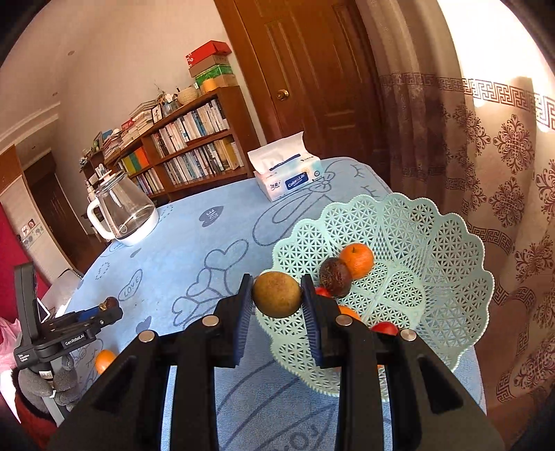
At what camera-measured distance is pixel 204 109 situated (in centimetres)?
113.9

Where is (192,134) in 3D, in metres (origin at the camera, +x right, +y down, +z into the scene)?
(-0.560, -0.633, 1.272)

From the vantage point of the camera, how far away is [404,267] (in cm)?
20.5

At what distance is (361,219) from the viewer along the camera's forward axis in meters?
0.245

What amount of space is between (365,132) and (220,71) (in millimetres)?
935

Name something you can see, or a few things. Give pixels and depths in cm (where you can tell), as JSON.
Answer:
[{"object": "dark brown fruit", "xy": [335, 276], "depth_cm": 19.5}, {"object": "pale green lattice basket", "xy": [434, 250], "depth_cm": 18.2}, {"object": "curtain", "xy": [503, 156]}, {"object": "yellow-brown round fruit", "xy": [276, 294], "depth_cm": 10.6}]

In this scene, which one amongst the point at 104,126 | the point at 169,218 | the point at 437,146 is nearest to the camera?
the point at 169,218

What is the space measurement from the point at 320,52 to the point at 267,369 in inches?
53.35

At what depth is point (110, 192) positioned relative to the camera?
1.435 feet

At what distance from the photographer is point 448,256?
0.164 m

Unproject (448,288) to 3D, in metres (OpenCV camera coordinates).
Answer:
(0.167, 0.059, 0.149)

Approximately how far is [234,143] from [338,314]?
1293 mm

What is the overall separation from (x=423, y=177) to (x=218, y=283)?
0.869m

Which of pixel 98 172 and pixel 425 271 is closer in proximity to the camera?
pixel 425 271

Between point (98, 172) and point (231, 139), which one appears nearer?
point (231, 139)

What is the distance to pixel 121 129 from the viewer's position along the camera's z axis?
5.025ft

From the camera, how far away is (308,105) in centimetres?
111.9

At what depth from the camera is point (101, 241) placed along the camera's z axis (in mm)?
2593
